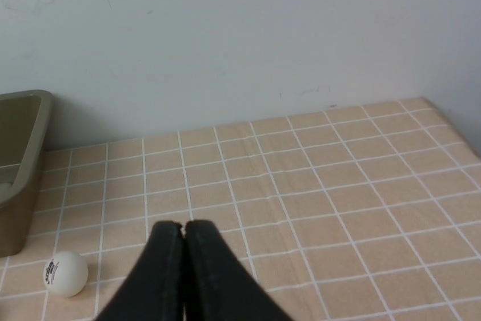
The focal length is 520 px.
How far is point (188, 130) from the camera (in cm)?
69.3
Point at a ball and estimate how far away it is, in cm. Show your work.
Position in the image: (67, 270)
Opposite edges: (61, 296), (70, 252)
Span in pixels = √((70 − 61)² + (296 − 252)²) = 45 px
Physical span ≈ 3.8 cm
Depth = focal length × physical span ÷ span in pixels = 520 × 3.8 ÷ 45 = 43.9 cm
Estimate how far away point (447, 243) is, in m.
0.46
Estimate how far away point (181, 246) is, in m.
0.10
